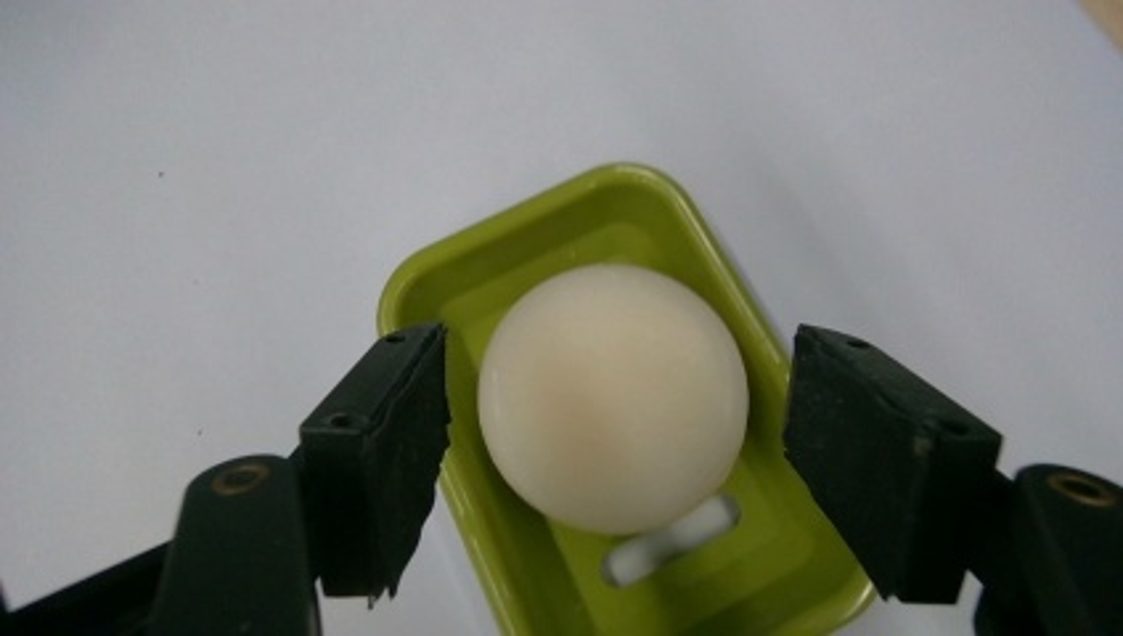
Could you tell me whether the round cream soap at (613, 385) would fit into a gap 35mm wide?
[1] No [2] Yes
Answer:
1
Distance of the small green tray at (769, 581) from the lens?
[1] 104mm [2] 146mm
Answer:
2
